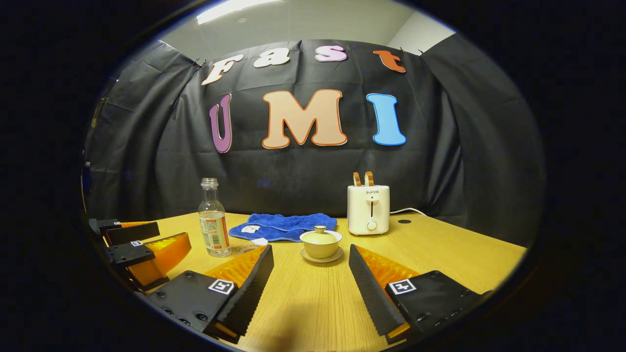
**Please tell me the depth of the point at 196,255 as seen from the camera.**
About 0.258 meters

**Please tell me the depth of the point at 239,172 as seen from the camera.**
About 0.707 meters

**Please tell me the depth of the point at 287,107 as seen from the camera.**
About 0.641 meters

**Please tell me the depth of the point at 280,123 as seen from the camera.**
About 0.649 meters

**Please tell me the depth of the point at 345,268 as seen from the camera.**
About 0.266 meters

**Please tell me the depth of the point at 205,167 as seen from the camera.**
About 0.722 meters

